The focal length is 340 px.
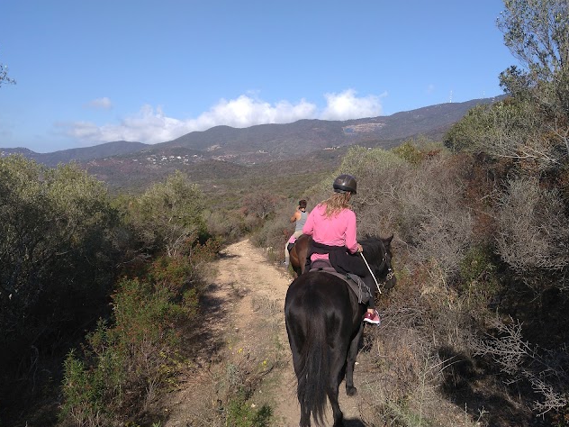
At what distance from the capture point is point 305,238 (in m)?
6.05

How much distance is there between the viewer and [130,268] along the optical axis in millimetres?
9187

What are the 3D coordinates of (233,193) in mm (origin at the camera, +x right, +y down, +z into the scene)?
(-8947, -3555, 59372)

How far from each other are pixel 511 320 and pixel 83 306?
8495mm

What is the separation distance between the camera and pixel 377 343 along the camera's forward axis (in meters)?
5.89

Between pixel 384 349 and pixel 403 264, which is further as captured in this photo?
pixel 403 264

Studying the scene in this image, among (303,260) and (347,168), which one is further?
(347,168)

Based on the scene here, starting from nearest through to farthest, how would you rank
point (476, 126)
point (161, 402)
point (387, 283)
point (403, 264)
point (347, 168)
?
1. point (161, 402)
2. point (387, 283)
3. point (403, 264)
4. point (476, 126)
5. point (347, 168)

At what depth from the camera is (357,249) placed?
15.1 ft

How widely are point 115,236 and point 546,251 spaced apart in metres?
11.5

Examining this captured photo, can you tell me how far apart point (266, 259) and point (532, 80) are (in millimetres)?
12964

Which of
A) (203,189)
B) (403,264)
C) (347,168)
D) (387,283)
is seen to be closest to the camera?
(387,283)

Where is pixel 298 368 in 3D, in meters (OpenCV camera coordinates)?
(0.16, 1.74, 3.79)

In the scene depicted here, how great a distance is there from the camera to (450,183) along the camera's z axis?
952 cm

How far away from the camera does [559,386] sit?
13.5 feet

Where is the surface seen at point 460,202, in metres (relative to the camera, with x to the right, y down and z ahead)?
(4.50, -0.29, 8.66)

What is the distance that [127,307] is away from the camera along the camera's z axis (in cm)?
613

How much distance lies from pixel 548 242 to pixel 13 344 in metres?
9.01

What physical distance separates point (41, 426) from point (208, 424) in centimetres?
227

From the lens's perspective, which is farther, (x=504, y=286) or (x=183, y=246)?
(x=183, y=246)

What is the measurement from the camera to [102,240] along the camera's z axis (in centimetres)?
935

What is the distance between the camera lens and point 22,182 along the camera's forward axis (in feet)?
26.5

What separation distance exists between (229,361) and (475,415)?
4.10 metres
